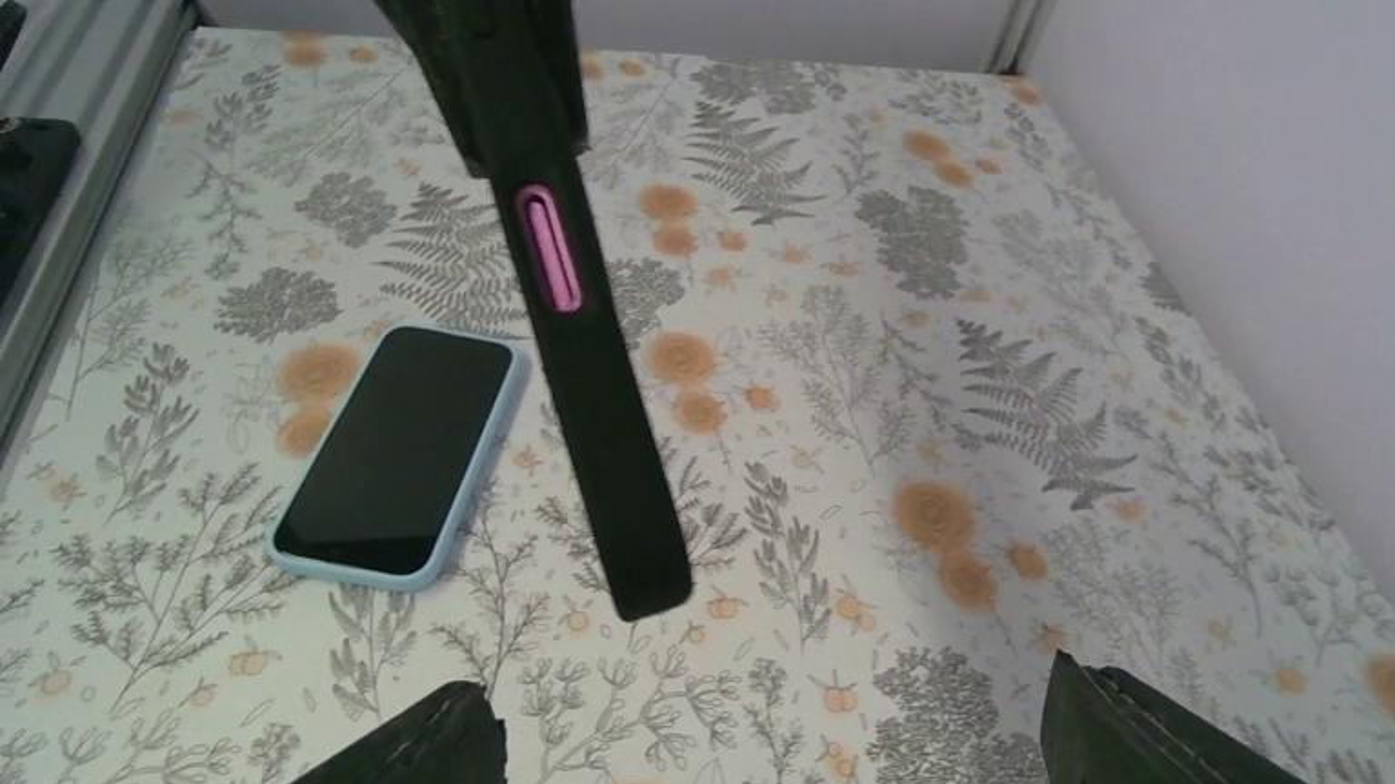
Stitching this image onto the right end of a panorama, would the phone sit nearer the stitch line than the far edge?
yes
To move the phone away from the middle of the image, do I slide it right or left?
left
